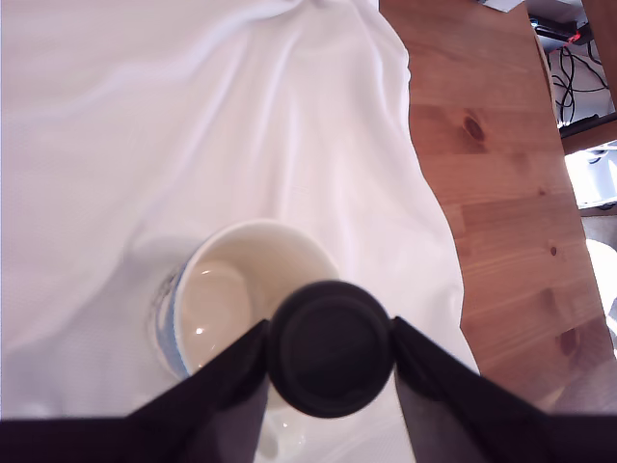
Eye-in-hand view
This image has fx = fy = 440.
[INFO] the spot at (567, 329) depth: 19.5 inches
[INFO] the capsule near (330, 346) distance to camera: 4.2 inches
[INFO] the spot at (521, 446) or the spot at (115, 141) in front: The spot at (521, 446)
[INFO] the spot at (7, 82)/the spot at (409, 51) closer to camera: The spot at (7, 82)
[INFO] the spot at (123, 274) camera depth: 10.1 inches
